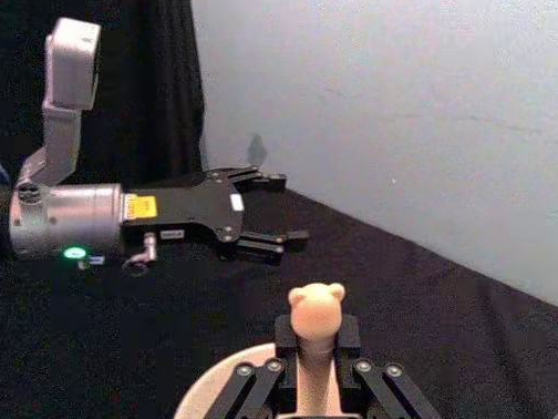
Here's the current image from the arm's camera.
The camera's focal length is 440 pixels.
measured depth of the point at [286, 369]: 13.7 centimeters.
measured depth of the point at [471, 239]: 51.9 centimeters.
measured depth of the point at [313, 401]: 15.6 centimeters.
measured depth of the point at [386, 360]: 38.5 centimeters.
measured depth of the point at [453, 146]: 50.5 centimeters.
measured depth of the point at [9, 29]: 78.9 centimeters.
